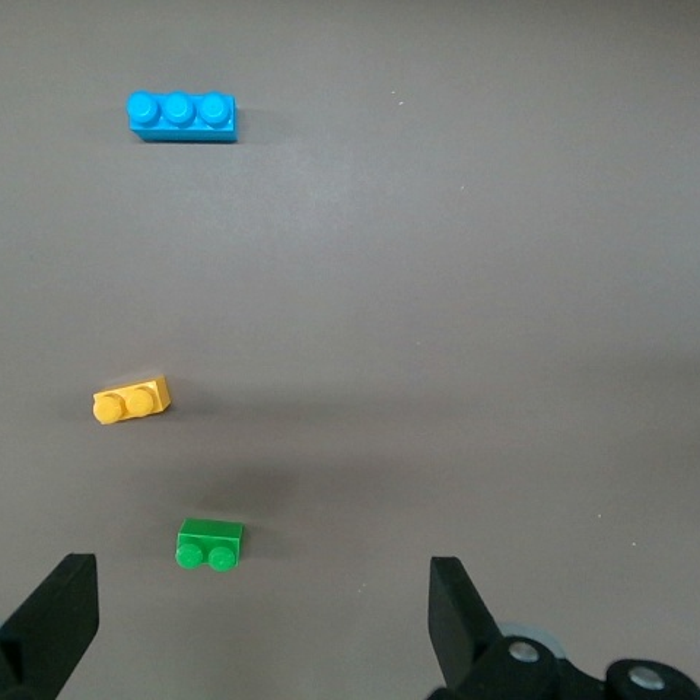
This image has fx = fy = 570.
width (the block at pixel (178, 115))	1.8 inches
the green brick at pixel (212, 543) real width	1.7 inches
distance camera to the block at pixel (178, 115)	19.7 inches
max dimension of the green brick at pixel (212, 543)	2.5 inches
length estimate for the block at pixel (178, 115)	3.7 inches
